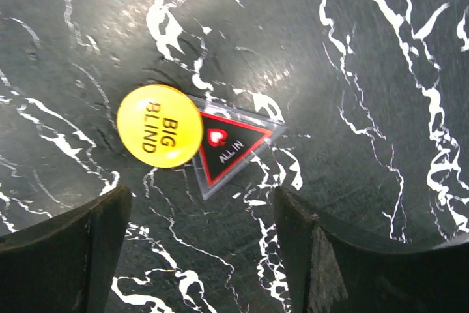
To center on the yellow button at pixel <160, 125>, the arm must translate left.
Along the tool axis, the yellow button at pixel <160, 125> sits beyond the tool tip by 0.04 m.
